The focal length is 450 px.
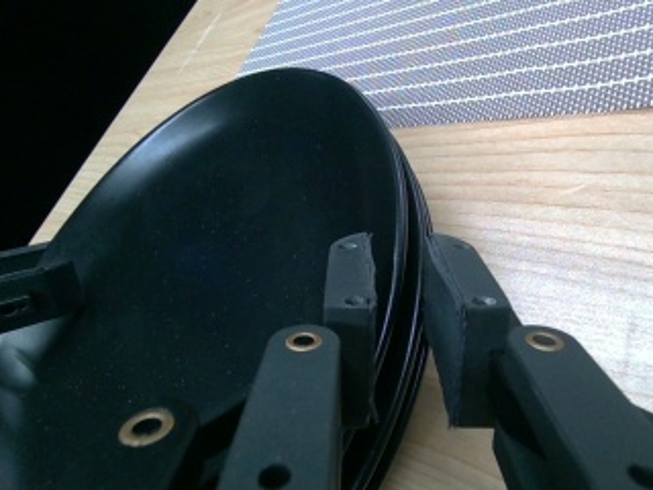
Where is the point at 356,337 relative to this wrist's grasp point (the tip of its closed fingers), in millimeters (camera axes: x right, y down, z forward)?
(-13, 9, -38)

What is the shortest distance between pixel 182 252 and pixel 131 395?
67mm

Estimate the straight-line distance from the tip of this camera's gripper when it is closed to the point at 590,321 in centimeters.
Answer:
5.9

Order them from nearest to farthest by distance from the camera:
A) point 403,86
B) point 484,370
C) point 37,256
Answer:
point 484,370 → point 403,86 → point 37,256

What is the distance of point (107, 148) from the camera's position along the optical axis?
417 mm

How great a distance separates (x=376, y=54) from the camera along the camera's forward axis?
241mm

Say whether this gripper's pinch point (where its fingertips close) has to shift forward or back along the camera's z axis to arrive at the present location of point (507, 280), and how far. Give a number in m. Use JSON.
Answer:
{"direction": "forward", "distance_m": 0.028}

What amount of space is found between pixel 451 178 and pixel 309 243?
0.062m

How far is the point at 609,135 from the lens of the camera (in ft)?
0.463

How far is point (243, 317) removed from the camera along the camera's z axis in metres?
0.184

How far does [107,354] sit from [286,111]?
0.460ft

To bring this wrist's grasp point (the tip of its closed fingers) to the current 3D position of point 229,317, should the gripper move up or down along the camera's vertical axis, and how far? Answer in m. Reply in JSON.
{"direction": "down", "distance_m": 0.024}

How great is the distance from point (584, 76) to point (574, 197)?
0.053 meters

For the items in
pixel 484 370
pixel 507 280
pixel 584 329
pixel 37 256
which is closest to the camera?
pixel 484 370

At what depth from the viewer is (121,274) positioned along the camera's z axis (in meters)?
0.233

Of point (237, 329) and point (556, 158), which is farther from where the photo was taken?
point (237, 329)

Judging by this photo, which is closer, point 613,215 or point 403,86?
point 613,215

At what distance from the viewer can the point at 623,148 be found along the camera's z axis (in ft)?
0.447

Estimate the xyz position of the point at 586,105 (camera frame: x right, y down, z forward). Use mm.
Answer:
(93, -50, 151)

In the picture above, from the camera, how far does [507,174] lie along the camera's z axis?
158mm

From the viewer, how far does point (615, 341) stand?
0.113 metres

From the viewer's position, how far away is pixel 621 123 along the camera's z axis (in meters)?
0.141

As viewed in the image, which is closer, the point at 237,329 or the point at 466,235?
the point at 466,235

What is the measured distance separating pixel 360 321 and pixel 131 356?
0.557 ft

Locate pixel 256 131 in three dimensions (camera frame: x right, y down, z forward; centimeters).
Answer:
(-3.2, -5.3, 21.0)

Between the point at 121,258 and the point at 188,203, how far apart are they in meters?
0.047

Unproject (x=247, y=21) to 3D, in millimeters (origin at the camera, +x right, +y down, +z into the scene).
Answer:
(-65, -187, 376)
